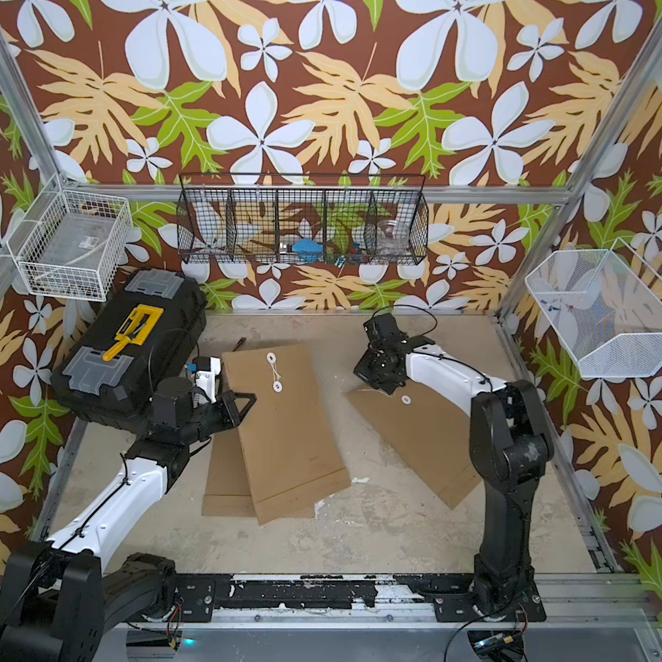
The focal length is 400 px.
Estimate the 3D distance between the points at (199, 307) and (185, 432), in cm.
48.4
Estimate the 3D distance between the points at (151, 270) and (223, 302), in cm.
24.6
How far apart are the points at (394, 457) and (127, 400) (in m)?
0.608
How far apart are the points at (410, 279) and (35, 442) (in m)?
1.040
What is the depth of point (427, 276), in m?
1.173
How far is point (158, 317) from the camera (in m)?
0.977
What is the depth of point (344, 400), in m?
1.027
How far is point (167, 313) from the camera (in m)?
1.001
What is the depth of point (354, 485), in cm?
89.8
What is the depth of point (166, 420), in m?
0.643
